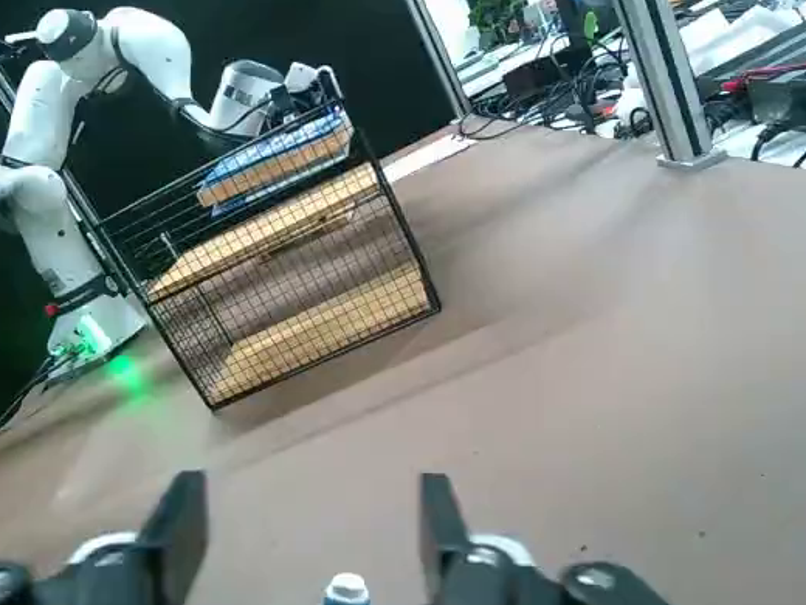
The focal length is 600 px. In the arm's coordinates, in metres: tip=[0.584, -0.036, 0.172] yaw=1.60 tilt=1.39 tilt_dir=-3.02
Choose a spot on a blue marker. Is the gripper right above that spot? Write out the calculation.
Blue marker: at (346, 596)
Going straight down, the gripper lands at: (373, 588)
Gap right in the image ≈ -0.007 m
Gap up in the image ≈ -0.002 m
Image right, in the arm's axes = (cos(yaw), sin(yaw)) = (cos(1.60), sin(1.60)) = (-0.029, 1.000)
Image up, in the arm's axes = (-sin(yaw), cos(yaw)) = (-1.000, -0.029)
Move = gap right × image right + gap up × image up = -0.007 × (-0.029, 1.000) + (-0.002) × (-1.000, -0.029) = (0.002, -0.007) m
Goal = tip + move = (0.584, -0.036) + (0.002, -0.007) = (0.586, -0.043) m
Length of the move = √(0.002² + (-0.007)²) = 0.007 m
Lined up (within 0.02 m)? 0.007 < 0.02, so yes
